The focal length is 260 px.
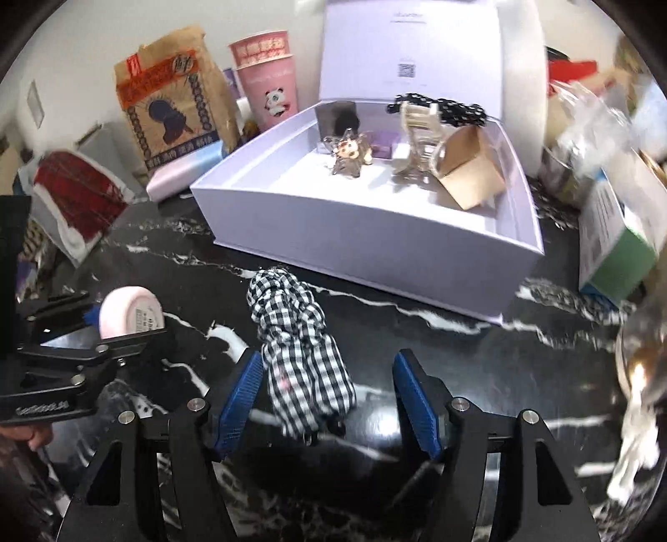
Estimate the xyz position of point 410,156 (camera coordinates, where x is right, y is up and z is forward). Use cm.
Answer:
(7.2, 11.4, 19.9)

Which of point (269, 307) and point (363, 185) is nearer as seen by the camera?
point (269, 307)

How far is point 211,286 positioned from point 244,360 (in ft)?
0.31

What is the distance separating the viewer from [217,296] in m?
0.17

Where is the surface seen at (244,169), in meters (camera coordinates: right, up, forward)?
(-0.076, 0.103, 0.206)

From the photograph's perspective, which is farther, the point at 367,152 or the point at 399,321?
the point at 367,152

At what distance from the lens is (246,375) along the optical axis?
97 mm

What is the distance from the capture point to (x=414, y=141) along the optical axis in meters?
0.18

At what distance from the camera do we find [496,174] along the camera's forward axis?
14.7 cm

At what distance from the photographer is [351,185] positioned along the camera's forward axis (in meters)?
0.23

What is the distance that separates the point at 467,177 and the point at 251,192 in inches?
6.09

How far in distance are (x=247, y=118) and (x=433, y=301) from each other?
47.1 cm

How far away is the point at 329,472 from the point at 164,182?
35.8 centimetres

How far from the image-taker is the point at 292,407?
98mm

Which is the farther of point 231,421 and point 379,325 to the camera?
point 379,325

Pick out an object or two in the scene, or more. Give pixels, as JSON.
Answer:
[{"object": "checked hair tie", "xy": [298, 346]}]

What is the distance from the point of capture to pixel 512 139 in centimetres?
19.9

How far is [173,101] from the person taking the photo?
0.25 m
